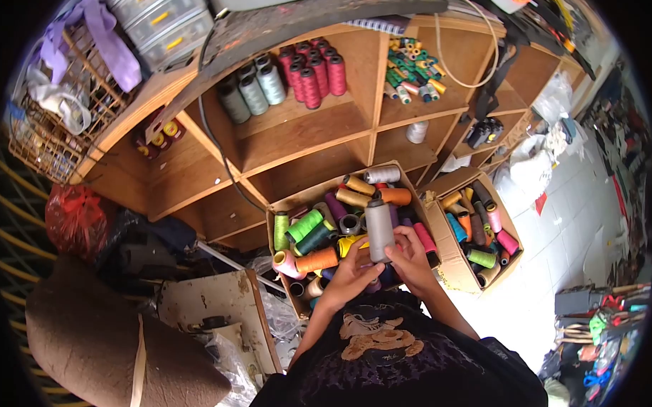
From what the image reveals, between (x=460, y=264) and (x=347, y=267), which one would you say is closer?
(x=347, y=267)

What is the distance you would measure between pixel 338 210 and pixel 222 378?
560 millimetres

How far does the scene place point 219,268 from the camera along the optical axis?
1004 millimetres

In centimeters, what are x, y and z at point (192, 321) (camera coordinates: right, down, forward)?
(-49.7, 43.3, 61.1)

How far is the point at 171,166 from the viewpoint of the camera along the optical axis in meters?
0.524

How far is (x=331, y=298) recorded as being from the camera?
1.148ft

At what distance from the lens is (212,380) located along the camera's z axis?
321mm

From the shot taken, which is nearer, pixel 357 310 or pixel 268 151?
pixel 357 310

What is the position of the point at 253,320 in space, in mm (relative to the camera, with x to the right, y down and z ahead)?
(-238, 377, 609)

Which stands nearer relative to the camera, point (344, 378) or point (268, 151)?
point (344, 378)

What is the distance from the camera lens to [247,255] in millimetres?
1169

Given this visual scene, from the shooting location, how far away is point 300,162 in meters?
0.837

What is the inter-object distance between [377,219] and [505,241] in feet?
2.190

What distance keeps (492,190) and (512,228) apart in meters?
0.173

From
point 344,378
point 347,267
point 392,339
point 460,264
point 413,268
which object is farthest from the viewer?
point 460,264

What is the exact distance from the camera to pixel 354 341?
0.862ft

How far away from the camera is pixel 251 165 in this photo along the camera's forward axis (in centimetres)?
48.3

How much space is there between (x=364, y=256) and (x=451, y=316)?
213 millimetres

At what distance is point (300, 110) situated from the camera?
20.95 inches

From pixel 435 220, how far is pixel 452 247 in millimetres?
115

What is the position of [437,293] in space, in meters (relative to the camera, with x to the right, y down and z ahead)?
(0.195, 0.155, 0.321)

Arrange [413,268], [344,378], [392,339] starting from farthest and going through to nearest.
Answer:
[413,268] > [392,339] > [344,378]

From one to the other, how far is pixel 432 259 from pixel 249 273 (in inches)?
22.63
